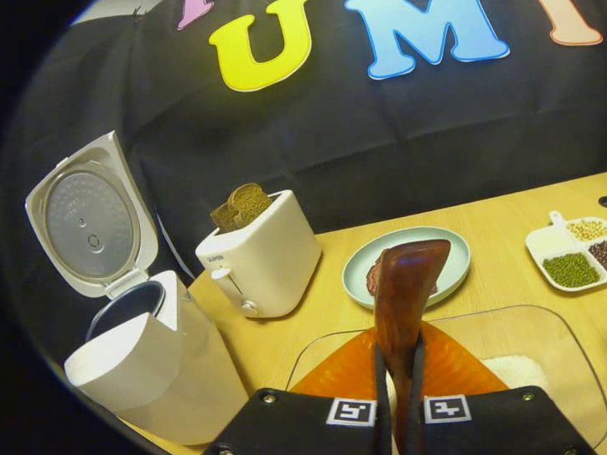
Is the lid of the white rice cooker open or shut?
Open
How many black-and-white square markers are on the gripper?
Two
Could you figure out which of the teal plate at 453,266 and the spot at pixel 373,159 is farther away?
the spot at pixel 373,159
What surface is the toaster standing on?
A light wooden table
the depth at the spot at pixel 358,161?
59.7 centimeters
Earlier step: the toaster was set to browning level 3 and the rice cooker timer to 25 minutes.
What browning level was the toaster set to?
Level 3
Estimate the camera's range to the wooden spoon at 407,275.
9.0 centimeters
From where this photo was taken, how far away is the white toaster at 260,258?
37.7 centimeters
